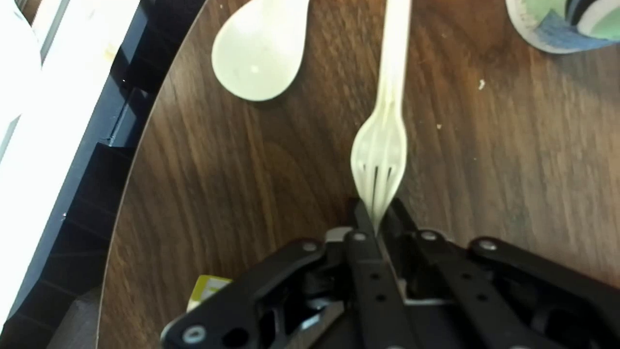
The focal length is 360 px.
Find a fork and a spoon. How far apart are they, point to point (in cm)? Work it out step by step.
Fork: at (379, 143), depth ≈ 16.5 cm
Spoon: at (257, 52), depth ≈ 15.7 cm
Offset across the image ≈ 6.8 cm
Depth offset = 16.5 - 15.7 = 0.8 cm
Total distance = √(offset across the image² + depth offset²) = √(6.8² + 0.8²) = 6.8 cm
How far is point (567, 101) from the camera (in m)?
0.191
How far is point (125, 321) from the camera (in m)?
0.167
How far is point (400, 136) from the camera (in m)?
0.166
